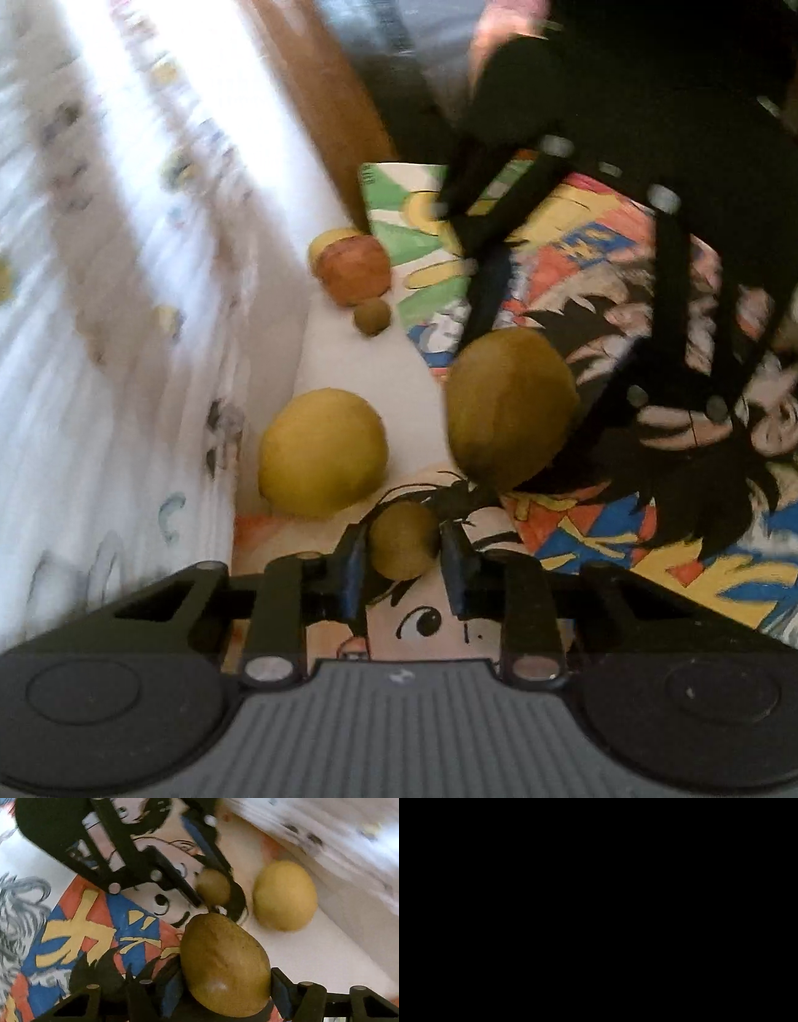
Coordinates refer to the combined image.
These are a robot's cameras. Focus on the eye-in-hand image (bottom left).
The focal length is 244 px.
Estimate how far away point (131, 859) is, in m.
0.129
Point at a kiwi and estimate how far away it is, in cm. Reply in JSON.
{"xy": [225, 965], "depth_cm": 12.2}
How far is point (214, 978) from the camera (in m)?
0.121
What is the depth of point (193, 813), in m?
0.149
